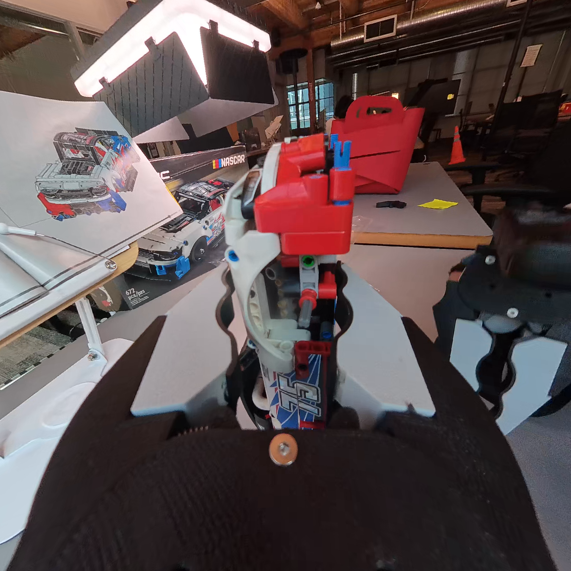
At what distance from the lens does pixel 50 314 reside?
0.249m

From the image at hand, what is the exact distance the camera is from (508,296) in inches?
7.00

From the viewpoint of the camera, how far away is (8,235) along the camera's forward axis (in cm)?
22.9

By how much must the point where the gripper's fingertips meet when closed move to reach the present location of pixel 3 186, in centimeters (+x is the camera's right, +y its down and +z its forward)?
(-28.0, -8.4, 8.5)

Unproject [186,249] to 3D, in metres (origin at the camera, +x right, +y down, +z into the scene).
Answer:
(-0.228, -0.082, 0.550)

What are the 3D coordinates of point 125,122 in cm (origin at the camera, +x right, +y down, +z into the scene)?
(-26.3, -26.7, 39.4)

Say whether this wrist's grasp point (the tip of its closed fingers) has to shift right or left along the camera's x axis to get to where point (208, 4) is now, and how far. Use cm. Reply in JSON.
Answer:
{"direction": "left", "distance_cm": 9.3}

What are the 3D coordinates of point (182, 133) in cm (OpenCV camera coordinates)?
(-23.5, -34.8, 54.8)

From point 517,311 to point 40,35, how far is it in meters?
5.358

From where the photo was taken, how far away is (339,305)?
4.10 inches

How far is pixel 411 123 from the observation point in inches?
31.06

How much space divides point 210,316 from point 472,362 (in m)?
0.215

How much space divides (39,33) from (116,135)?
4.654 m

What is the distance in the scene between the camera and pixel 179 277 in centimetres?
56.0

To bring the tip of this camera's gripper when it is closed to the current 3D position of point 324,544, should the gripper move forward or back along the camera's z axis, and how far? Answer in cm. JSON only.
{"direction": "back", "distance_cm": 11.4}

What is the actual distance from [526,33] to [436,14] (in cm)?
168.4

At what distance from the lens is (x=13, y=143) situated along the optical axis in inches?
10.04

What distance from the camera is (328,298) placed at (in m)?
0.110

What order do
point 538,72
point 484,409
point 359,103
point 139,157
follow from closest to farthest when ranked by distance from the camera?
1. point 484,409
2. point 139,157
3. point 359,103
4. point 538,72

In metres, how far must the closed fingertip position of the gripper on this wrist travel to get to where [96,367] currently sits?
0.390

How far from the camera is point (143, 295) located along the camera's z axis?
51.2cm

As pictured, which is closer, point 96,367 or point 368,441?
point 368,441

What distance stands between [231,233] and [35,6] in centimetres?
462.6

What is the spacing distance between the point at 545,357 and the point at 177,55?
0.485 metres

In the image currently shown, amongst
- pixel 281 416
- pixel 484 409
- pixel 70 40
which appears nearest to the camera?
pixel 484 409

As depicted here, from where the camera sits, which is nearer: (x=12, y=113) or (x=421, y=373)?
(x=421, y=373)

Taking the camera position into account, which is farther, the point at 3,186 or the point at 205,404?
the point at 3,186
